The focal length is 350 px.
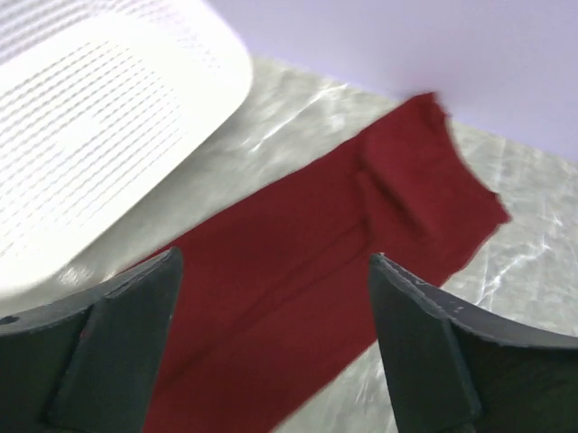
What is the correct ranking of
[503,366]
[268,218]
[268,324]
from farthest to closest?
[268,218], [268,324], [503,366]

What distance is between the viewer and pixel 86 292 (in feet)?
0.317

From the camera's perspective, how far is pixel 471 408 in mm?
65

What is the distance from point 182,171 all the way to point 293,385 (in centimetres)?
28.6

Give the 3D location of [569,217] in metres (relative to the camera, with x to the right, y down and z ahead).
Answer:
(0.527, -0.002, 0.654)

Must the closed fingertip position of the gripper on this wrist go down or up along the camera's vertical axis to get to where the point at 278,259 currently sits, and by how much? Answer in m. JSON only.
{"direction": "down", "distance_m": 0.033}

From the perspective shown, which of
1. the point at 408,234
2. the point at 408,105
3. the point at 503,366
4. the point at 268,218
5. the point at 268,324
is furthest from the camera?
the point at 408,105

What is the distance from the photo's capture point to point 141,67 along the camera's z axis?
447 mm

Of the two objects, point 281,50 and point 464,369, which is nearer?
point 464,369

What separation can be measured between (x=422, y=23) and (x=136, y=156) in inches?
15.51

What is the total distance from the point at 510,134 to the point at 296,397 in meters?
0.589

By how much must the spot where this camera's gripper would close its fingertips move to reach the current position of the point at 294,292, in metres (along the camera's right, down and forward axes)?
(0.015, 0.073, 0.286)

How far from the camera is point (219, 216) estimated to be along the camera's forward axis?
43.0 cm

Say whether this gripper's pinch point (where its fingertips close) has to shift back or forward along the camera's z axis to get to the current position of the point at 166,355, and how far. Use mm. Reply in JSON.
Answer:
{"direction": "forward", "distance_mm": 222}

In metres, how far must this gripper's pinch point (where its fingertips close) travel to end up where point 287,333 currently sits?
0.294

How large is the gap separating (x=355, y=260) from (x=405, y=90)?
0.967 feet

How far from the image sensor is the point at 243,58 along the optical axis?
0.398 metres

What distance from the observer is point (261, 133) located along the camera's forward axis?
0.484 metres

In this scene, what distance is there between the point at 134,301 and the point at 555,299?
700 mm

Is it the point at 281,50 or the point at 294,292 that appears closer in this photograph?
the point at 294,292

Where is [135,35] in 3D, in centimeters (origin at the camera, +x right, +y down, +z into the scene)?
(-19.7, -23.6, 45.1)

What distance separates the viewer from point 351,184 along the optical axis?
503mm

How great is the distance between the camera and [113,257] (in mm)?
383

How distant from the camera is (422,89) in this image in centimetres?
55.9

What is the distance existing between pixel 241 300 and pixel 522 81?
20.35 inches

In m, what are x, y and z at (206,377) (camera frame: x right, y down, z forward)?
(-0.087, 0.170, 0.377)

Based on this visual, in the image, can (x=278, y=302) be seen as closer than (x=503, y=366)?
No
